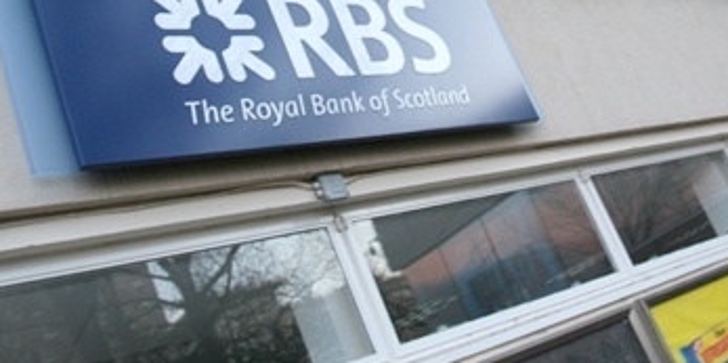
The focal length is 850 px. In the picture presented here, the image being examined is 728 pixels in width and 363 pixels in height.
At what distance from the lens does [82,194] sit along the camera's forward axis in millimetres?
2840

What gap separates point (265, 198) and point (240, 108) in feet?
1.12

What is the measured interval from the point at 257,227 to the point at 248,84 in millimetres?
524

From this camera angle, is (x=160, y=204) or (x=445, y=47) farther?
(x=445, y=47)

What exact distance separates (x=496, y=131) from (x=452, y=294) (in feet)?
2.69

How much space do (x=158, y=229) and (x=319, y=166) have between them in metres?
0.64

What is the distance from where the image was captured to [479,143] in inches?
151

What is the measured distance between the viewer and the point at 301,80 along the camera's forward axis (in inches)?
131

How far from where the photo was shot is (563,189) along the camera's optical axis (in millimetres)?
4240

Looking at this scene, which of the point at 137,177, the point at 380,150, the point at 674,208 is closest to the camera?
the point at 137,177

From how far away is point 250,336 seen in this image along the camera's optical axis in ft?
10.1

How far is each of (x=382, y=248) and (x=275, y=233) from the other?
46 cm

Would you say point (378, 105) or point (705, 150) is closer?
point (378, 105)

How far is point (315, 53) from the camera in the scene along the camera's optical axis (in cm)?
342

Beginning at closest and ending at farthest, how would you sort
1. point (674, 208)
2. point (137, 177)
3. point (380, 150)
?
1. point (137, 177)
2. point (380, 150)
3. point (674, 208)

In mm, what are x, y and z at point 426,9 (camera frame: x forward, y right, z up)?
(3948, 296, 800)

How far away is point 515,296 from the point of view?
12.4ft

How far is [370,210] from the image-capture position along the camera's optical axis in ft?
11.6

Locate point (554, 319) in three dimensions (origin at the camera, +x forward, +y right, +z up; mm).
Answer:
(3698, 840, -609)

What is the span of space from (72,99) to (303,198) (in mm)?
872

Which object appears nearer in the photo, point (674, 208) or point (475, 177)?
point (475, 177)

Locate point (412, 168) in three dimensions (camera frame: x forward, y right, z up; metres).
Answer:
(3.63, 0.21, 0.05)

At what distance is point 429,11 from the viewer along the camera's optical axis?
156 inches
